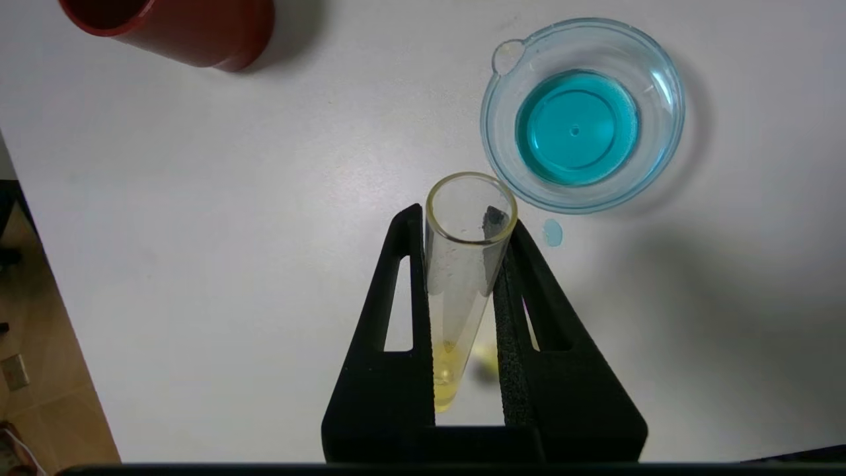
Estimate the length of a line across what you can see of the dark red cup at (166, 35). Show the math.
Physical size ≈ 9.8 cm
Opposite edges: (97, 35), (269, 35)
Size in pixels = 269 - 97 = 172 px
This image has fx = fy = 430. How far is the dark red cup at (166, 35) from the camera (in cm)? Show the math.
Depth = focal length · physical size / size in pixels = 430 · 9.8 / 172 = 24.5 cm
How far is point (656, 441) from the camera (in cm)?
23.5
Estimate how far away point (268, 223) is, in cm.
30.2
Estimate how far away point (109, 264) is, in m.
0.355
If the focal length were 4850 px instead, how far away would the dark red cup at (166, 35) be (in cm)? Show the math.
Depth = focal length · physical size / size in pixels = 4850 · 9.8 / 172 = 276.3 cm
